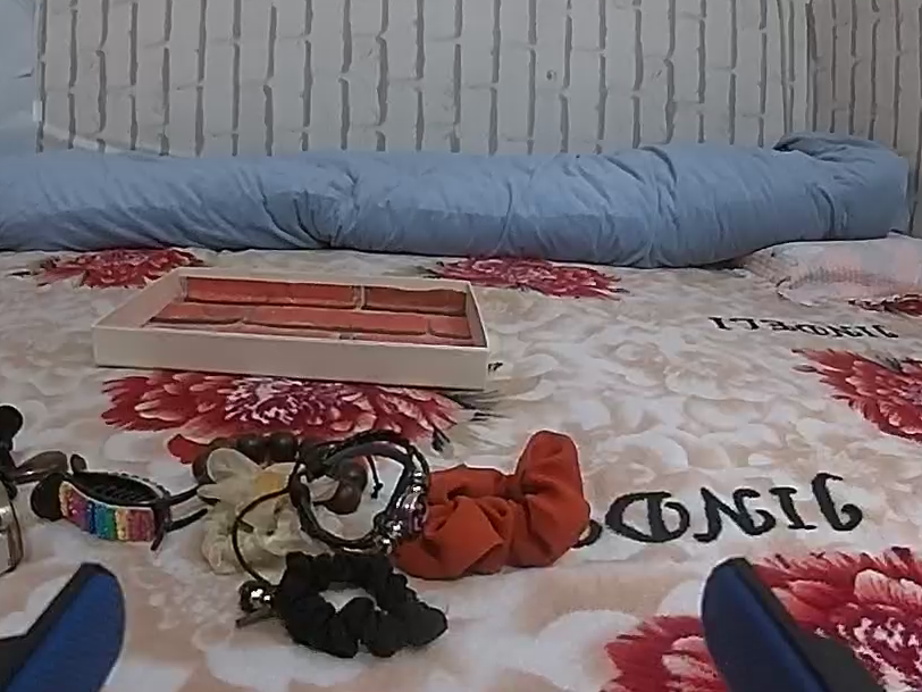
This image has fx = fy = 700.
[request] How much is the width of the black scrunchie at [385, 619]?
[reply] I'd estimate 6.0 centimetres.
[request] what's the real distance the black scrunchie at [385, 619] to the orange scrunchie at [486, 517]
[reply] About 8.5 centimetres.
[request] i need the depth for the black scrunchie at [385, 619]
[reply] About 24.0 centimetres.
